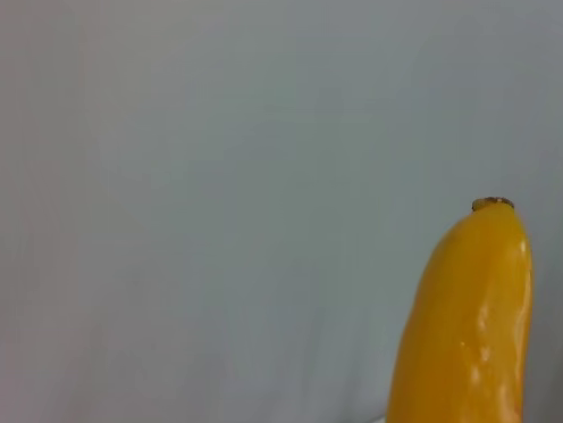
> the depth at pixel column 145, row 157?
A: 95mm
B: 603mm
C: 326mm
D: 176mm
C
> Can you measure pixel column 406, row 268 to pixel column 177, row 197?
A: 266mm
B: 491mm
A
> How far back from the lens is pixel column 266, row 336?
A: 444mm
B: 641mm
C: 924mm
A
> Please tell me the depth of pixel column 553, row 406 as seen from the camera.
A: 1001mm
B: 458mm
A
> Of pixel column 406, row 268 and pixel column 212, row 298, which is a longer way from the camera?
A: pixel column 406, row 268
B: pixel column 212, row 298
A
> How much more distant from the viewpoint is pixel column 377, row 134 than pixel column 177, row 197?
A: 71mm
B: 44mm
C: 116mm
C
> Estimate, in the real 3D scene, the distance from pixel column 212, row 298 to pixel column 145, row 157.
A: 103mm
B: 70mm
A
